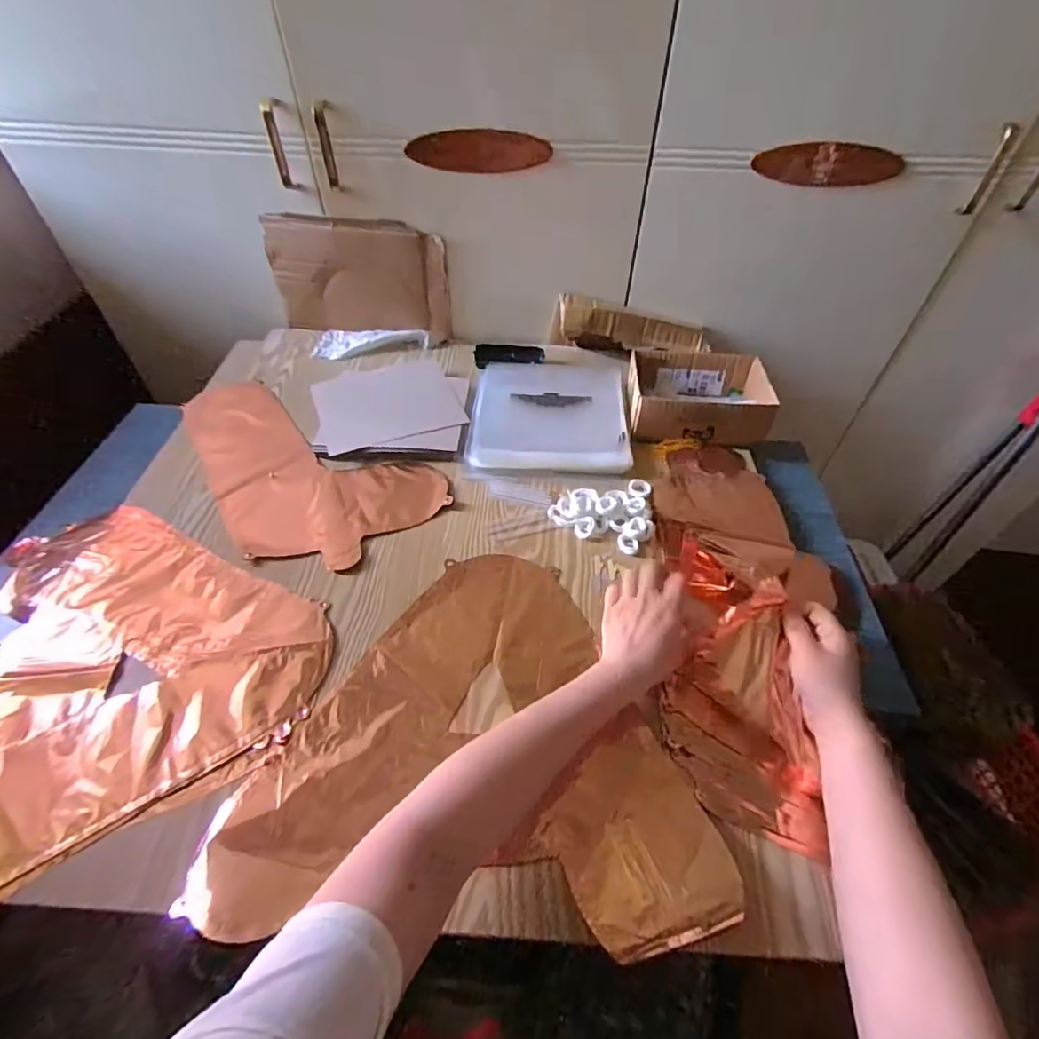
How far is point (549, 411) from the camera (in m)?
0.741
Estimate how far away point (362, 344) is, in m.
0.859
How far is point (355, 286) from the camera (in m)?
0.808
